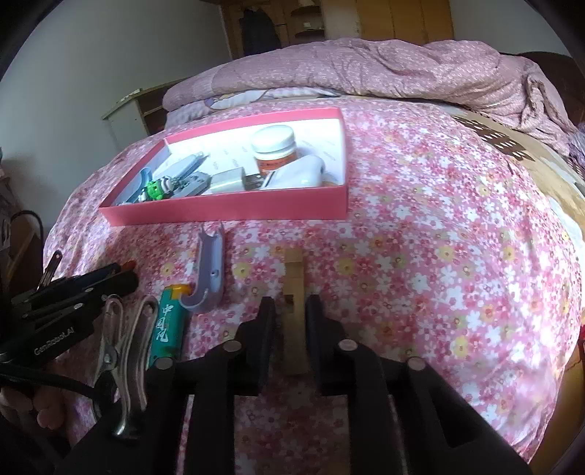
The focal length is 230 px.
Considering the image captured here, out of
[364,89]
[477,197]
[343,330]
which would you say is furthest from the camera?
[364,89]

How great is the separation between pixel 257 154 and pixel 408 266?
152 millimetres

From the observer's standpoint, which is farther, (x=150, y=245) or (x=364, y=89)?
(x=364, y=89)

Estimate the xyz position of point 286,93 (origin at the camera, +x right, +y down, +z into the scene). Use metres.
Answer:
(-0.023, -0.517, 0.640)

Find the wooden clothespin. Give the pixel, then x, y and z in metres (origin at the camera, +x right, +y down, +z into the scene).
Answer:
[294,292], at (0.001, 0.026, 0.124)

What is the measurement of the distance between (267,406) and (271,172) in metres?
0.167

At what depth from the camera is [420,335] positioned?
10.0cm

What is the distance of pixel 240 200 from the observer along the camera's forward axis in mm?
159

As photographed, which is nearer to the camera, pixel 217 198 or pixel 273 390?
pixel 273 390

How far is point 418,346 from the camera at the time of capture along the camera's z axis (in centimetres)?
9.6

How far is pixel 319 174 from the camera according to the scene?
0.150 meters

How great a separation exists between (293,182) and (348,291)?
0.082 metres

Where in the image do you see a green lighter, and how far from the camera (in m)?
(168, 322), 0.117 m

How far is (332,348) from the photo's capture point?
7.9 cm

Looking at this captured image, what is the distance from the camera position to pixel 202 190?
214 mm

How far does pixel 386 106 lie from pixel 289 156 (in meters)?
0.355

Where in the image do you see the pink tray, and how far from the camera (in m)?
[227, 208], 0.168 m

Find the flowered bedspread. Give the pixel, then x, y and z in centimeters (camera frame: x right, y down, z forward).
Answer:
(438, 255), at (9.5, 0.7, 12.4)

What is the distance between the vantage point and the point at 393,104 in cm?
40.9

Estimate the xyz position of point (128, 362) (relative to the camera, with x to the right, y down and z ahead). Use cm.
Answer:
(-10.8, 7.7, 10.3)

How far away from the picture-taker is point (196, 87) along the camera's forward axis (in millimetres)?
655

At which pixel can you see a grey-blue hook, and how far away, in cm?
[208, 270], 14.2 cm
